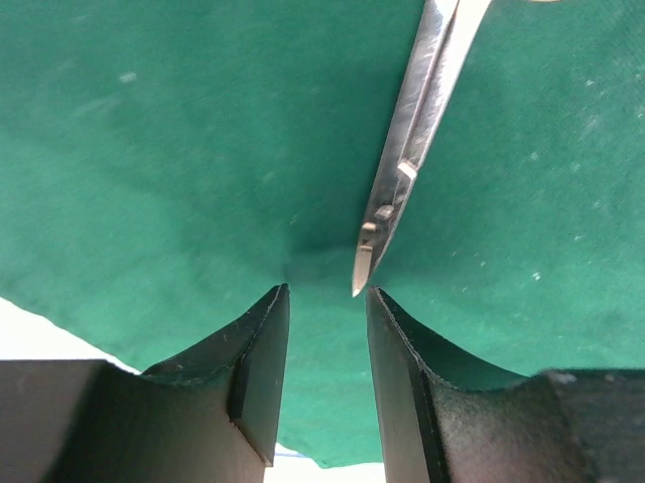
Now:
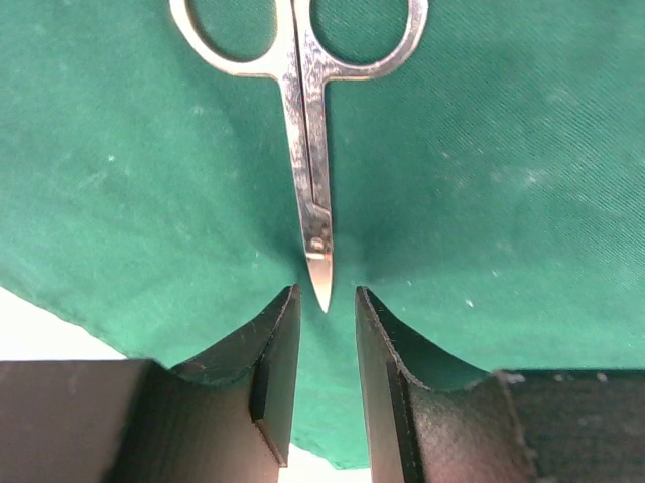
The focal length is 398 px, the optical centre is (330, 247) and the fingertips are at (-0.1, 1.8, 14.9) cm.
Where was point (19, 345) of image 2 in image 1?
out of view
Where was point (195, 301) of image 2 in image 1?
[199, 280]
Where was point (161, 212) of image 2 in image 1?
[184, 160]
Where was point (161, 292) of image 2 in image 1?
[157, 270]
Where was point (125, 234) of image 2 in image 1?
[125, 190]
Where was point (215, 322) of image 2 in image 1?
[219, 307]
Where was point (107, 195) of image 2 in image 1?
[113, 131]
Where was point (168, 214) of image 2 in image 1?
[193, 163]
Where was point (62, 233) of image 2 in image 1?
[37, 190]
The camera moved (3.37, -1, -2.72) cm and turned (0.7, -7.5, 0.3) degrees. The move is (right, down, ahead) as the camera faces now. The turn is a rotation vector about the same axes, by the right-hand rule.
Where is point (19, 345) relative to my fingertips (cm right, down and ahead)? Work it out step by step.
Match in image 1: out of view, so can't triangulate
Depth ≈ 28.7 cm
Right of the camera ≈ -22.8 cm
Down from the camera ≈ 7.2 cm
Offset = (right, down, depth) − fingertips = (-22.8, 7.2, 28.7) − (-0.1, 1.8, 14.9) = (-22.7, 5.4, 13.8) cm
Would the fingertips close on that exact spot? no
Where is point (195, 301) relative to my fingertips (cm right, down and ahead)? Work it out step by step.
Match in image 1: (199, 280)
Lens distortion: small
Without the rotation = (199, 280) rotated by (-0.7, 7.5, -0.3) degrees = (255, 284)
Parallax in x = 255 − 195 = 60 px
Pixels from centre = 255 − 330 = -75 px
Depth = (focal length × move right − pixels from centre × move ahead) / parallax = (398 × 3.37 − (-75) × (-2.72)) / 60 = (1341.26 − 204) / 60 = 1137.26 / 60 = 19.0 cm
Right of the camera = (x − centre x) × depth / focal length = (195 − 330) × 19.0 / 398 = -6.4 cm
Down from the camera = (y − centre y) × depth / focal length = (301 − 247) × 19.0 / 398 = 2.6 cm
Offset = (right, down, depth) − fingertips = (-6.4, 2.6, 19.0) − (-0.1, 1.8, 14.9) = (-6.3, 0.8, 4.1) cm
Would the fingertips close on that exact spot? no
